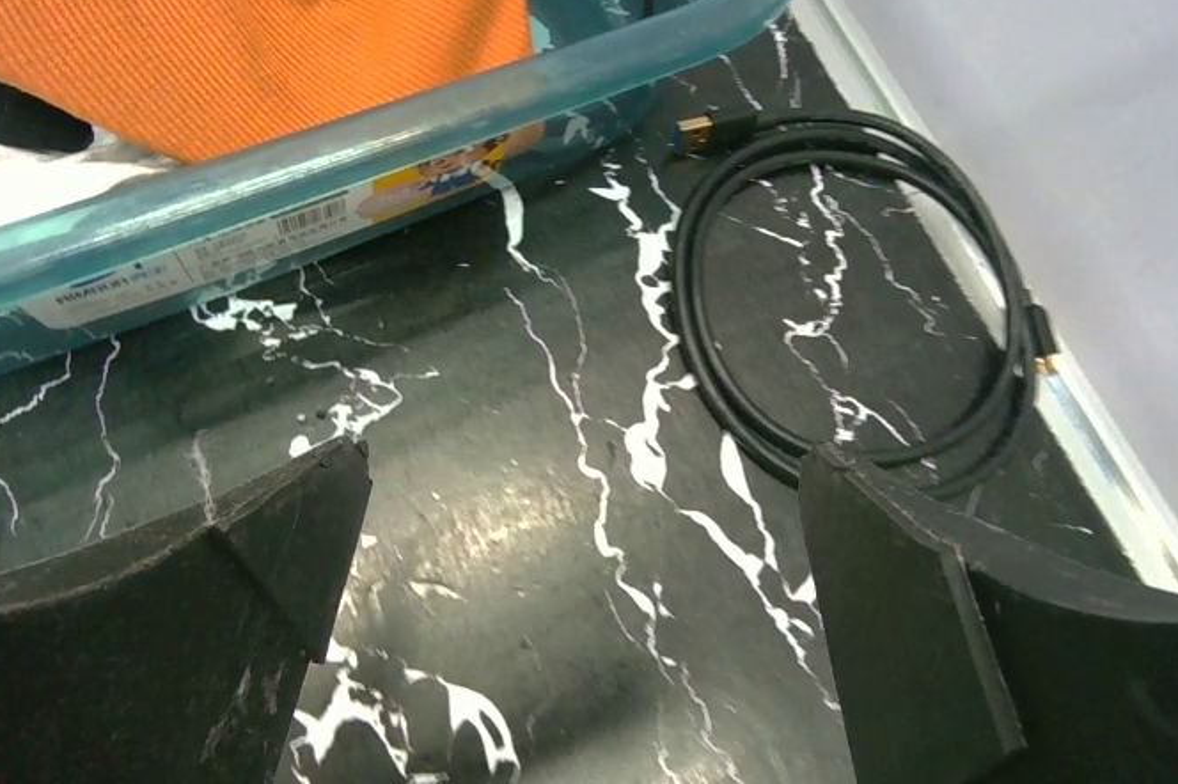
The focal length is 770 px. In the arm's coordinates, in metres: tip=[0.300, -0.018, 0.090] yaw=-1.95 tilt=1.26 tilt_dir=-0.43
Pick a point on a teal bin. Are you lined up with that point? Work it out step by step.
Teal bin: pixel (102, 265)
Where the gripper would land if lowered straight down: (543, 532)
Error right in the image ~ -0.094 m
Error up in the image ~ 0.035 m
Image right, in the arm's axes = (cos(yaw), sin(yaw)) = (cos(-1.95), sin(-1.95)) = (-0.370, -0.929)
Image up, in the arm's axes = (-sin(yaw), cos(yaw)) = (0.929, -0.370)
Move = error right * image right + error up * image up = -0.094 * (-0.370, -0.929) + 0.035 * (0.929, -0.370) = (0.067, 0.074) m
Goal = tip + move = (0.300, -0.018) + (0.067, 0.074) = (0.367, 0.056) m
Length of the move = sqrt(0.067**2 + 0.074**2) = 0.100 m
Lined up (within 0.02 m)? 0.100 >= 0.02, so no
